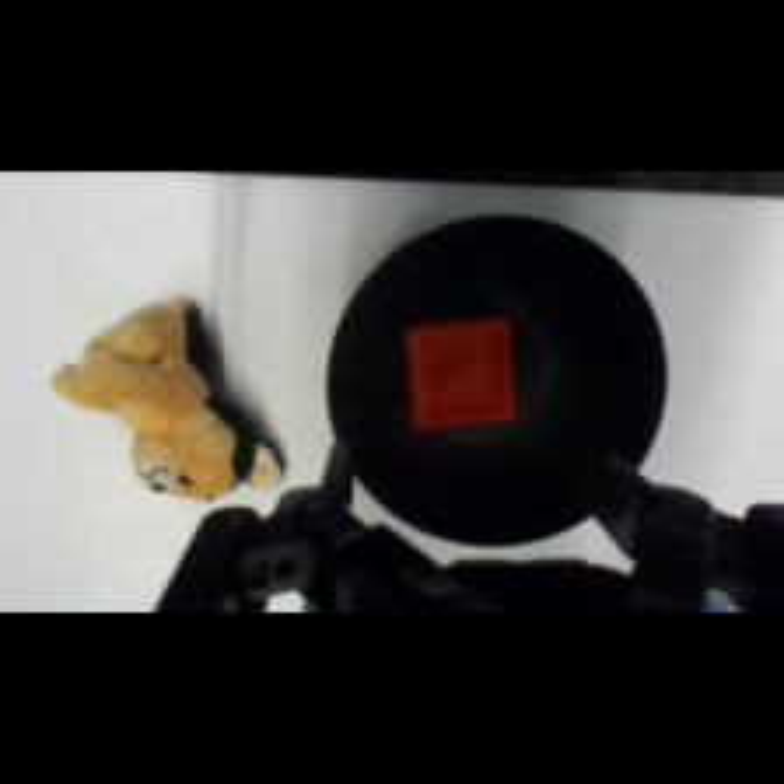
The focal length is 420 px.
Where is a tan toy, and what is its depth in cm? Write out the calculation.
Location: (152, 372)
Edges: (116, 328), (205, 498)
Size in pixels = √((205 − 116)² + (498 − 328)²) = 192 px
Physical size ≈ 10.8 cm
Distance = focal length × physical size / size in pixels = 420 × 10.8 / 192 = 23.6 cm
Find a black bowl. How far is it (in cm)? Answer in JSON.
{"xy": [586, 341], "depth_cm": 25.2}
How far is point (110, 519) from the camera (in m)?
0.311
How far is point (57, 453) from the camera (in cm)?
30.5
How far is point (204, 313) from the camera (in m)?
0.283
